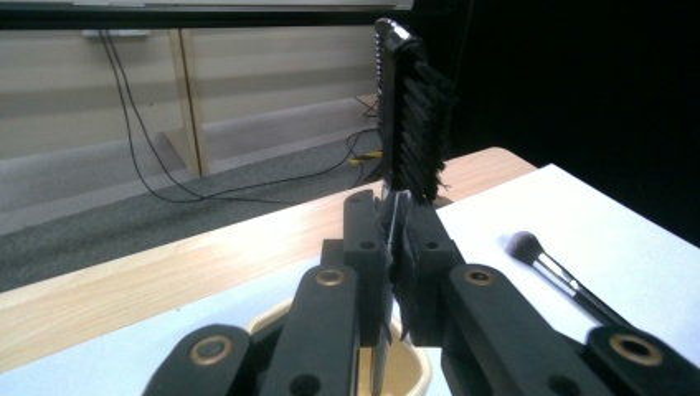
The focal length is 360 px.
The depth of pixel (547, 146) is 1.130 metres.
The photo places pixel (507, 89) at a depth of 1.210 metres.
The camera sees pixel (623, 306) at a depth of 0.380 metres.
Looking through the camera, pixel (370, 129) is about 2.114 metres away.
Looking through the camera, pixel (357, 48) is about 1.617 metres away.
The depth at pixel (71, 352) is 0.265 metres.
